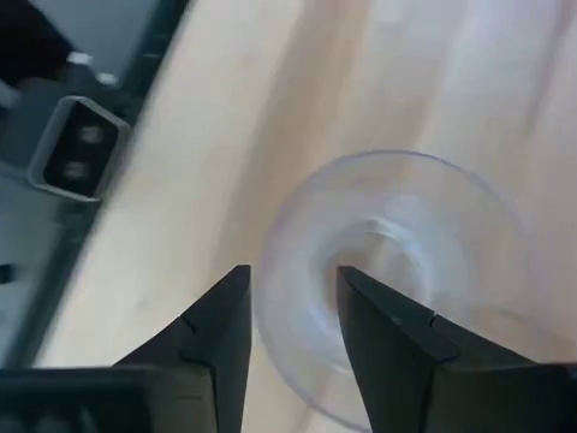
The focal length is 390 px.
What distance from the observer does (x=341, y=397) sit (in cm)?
17.9

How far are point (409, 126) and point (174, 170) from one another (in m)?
0.120

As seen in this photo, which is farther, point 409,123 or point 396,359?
point 409,123

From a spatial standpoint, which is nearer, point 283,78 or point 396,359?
point 396,359

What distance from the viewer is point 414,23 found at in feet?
0.650

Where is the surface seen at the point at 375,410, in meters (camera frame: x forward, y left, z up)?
(0.084, -0.018, -0.041)

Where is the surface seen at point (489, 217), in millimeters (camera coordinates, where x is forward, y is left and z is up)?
(181, -90, 0)

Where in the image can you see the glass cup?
(400, 284)

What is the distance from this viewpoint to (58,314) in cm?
20.3

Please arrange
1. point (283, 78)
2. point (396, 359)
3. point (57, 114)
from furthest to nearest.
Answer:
point (283, 78), point (57, 114), point (396, 359)

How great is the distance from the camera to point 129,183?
208 mm

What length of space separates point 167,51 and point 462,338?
8.26 inches

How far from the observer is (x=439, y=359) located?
0.063m

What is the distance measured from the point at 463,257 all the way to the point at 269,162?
101 millimetres

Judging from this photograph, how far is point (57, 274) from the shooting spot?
20.6 centimetres

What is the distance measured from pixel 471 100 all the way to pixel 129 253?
0.186m

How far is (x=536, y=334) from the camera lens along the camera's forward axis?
0.565ft

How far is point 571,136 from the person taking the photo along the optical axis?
18.1 cm
